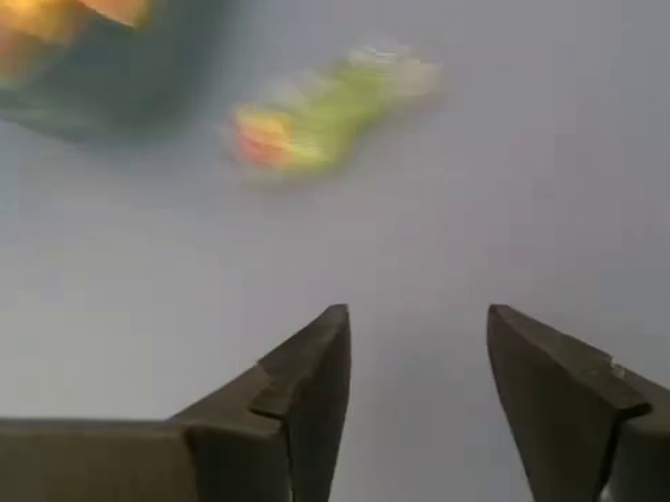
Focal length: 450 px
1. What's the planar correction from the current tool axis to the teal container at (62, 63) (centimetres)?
Left 11.0 cm, then up 6.4 cm.
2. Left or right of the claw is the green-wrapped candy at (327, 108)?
Left.
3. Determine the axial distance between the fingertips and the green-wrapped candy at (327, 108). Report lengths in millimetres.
65 mm.
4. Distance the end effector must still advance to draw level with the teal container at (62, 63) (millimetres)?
56 mm.
